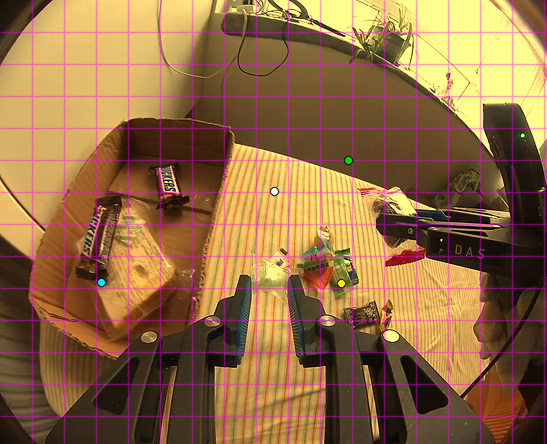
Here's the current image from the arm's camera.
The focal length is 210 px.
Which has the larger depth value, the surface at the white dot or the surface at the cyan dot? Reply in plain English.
Farther: the surface at the white dot
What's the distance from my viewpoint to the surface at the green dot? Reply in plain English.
About 74.4 centimeters from the camera.
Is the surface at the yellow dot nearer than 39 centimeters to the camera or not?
Yes
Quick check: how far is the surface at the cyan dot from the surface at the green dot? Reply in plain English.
Roughly 81.8 centimeters in a straight line.
